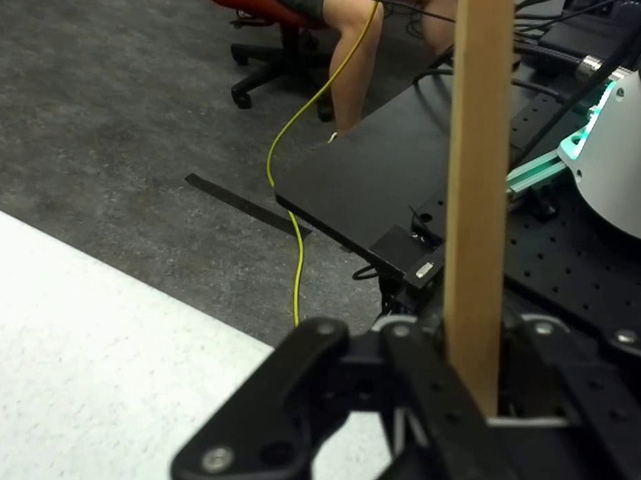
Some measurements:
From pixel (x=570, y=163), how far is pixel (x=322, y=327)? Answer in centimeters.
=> 40.4 centimeters.
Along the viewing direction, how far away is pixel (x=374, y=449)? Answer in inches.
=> 10.3 inches.
